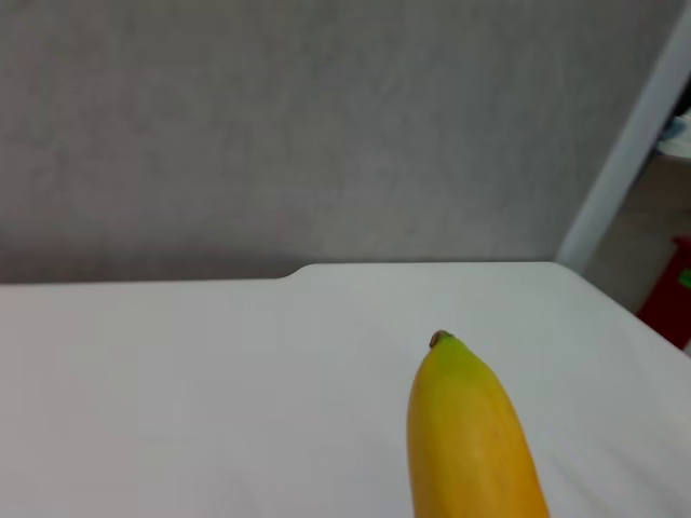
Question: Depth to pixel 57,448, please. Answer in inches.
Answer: about 13.9in

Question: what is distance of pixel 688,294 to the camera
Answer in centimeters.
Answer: about 135.4cm

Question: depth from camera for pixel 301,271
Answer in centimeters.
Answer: about 60.1cm

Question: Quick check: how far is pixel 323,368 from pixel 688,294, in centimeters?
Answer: about 113.2cm

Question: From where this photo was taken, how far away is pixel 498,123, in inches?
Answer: about 24.8in

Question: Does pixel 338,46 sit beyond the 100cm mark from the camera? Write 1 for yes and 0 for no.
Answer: 0

